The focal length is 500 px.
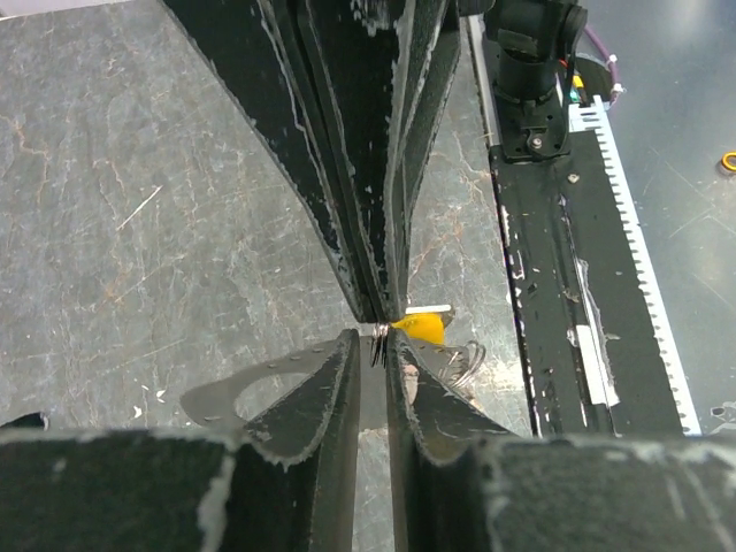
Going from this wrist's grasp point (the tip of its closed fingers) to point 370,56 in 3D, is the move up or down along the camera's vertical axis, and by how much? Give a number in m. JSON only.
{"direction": "up", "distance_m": 0.055}

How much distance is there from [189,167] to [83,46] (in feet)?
0.990

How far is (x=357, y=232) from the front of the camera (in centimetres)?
10.7

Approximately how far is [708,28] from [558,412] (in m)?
0.495

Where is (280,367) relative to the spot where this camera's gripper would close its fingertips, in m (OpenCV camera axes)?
(-0.082, 0.065, 0.308)

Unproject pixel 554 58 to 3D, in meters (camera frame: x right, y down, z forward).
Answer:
(0.180, -0.210, 0.473)

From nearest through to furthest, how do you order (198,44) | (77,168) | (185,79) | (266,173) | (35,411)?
1. (198,44)
2. (35,411)
3. (266,173)
4. (77,168)
5. (185,79)

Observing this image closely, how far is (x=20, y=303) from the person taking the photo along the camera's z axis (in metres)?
0.524

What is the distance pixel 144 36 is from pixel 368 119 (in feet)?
2.438

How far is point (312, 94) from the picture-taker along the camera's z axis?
88mm

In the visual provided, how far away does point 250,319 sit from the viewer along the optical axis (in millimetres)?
482

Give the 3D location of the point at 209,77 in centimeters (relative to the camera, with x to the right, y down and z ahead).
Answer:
(-20.2, -25.3, 63.7)

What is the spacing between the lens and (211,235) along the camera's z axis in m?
0.530

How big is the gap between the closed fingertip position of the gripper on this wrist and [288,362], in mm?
324

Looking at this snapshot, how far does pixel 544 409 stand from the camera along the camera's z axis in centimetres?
41.1

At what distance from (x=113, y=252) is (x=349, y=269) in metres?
0.502

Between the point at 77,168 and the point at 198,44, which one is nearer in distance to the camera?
the point at 198,44

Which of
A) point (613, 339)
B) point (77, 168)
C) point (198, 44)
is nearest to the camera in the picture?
point (198, 44)

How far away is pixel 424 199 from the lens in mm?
514

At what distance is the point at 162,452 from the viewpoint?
0.033m

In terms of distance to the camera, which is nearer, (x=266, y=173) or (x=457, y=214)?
(x=457, y=214)

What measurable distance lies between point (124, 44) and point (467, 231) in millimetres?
552

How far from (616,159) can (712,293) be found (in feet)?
0.534

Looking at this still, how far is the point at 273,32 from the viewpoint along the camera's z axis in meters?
0.080

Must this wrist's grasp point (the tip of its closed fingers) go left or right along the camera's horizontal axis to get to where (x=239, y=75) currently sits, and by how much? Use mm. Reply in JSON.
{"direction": "left", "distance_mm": 23}

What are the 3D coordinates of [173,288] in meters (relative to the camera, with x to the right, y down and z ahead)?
(-0.198, 0.012, 0.509)

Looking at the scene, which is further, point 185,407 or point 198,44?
point 185,407
